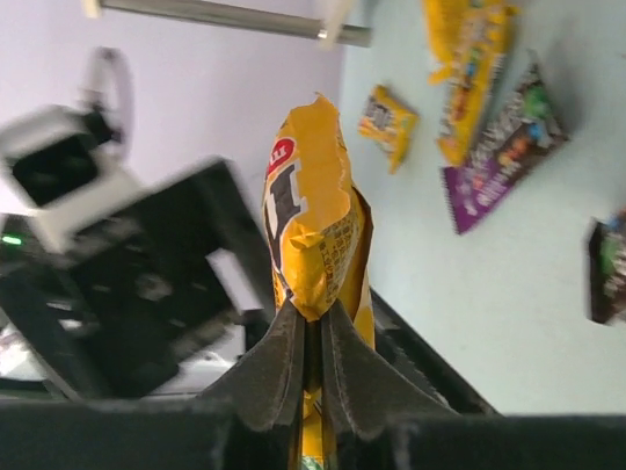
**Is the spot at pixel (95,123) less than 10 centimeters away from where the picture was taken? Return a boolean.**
False

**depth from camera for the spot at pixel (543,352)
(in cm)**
31.8 centimeters.

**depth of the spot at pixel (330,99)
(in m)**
0.854 meters.

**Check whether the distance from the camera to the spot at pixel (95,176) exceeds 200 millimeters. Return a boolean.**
True

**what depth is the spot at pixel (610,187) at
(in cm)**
27.2 centimeters.

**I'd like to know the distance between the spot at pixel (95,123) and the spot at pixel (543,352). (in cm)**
29.8 centimeters.

